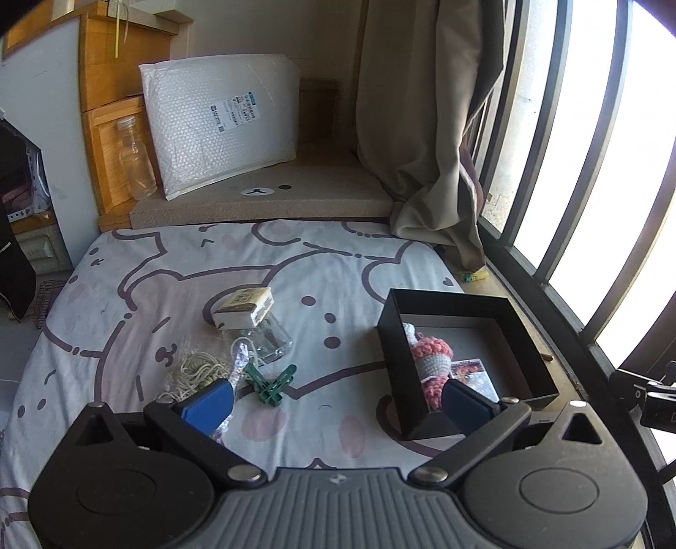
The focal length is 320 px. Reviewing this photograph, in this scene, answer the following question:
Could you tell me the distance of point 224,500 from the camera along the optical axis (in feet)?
0.166

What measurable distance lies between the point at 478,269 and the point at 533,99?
0.407 metres

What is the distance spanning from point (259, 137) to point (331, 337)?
0.556 metres

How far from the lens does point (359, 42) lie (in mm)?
680

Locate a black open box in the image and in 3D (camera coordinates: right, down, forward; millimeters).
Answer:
[512,336], at (258, 43, 409)

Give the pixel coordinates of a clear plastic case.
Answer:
[273, 340]

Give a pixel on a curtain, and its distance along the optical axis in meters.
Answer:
(423,127), 0.565 meters

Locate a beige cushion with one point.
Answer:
[271,199]

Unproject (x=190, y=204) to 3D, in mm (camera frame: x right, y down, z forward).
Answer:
(-288, -204, 553)

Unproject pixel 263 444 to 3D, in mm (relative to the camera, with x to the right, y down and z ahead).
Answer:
(-75, 141, 295)

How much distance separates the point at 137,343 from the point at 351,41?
1.046 metres

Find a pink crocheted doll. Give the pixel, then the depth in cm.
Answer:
(431,355), 34.8 cm

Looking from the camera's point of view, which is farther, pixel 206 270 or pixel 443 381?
pixel 206 270

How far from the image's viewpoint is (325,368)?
14.79 inches

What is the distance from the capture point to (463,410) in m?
0.114

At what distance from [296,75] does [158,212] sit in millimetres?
537

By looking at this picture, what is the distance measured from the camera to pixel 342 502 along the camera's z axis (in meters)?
0.052

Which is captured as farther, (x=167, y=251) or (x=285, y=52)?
(x=285, y=52)

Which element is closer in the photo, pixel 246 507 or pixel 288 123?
pixel 246 507

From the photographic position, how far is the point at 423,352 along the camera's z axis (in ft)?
1.152

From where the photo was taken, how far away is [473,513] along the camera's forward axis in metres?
0.046

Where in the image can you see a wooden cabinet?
(106, 85)

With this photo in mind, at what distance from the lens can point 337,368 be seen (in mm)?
376
